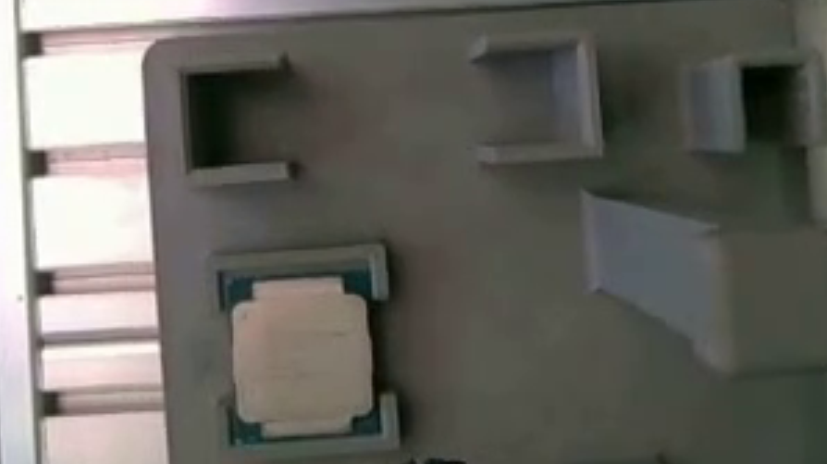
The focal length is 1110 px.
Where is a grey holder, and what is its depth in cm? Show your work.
Location: (753, 295)
Edges: (701, 356), (721, 230)
Size in the image = √((721 − 701)² + (356 − 230)²) = 128 px
Actual size ≈ 2.7 cm
Distance from the camera = focal length × actual size / size in the image = 1110 × 2.7 / 128 = 23.4 cm
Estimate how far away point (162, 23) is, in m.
0.37
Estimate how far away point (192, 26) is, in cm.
37.2
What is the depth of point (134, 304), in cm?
36.7
